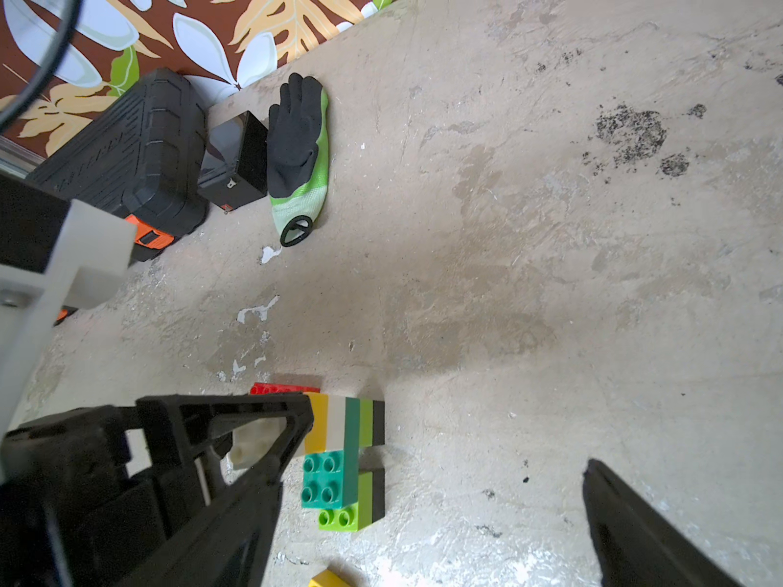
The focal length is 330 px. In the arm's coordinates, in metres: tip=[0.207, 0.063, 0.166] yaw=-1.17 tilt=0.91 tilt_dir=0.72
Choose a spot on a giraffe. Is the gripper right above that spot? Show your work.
Giraffe: pixel (352, 457)
Where the gripper would land: (511, 455)
Gap right in the picture ≈ -0.100 m
Gap up in the picture ≈ -0.002 m
Picture right, in the arm's axes = (cos(yaw), sin(yaw)) = (cos(-1.17), sin(-1.17)) = (0.390, -0.921)
Picture up, in the arm's axes = (-sin(yaw), cos(yaw)) = (0.921, 0.390)
Move = gap right * picture right + gap up * picture up = -0.100 * (0.390, -0.921) + (-0.002) * (0.921, 0.390) = (-0.041, 0.091) m
Goal = tip + move = (0.207, 0.063) + (-0.041, 0.091) = (0.166, 0.154) m
Distance to move = sqrt((-0.041)^2 + 0.091^2) = 0.100 m
Lined up (within 0.02 m)? 0.100 >= 0.02, so no
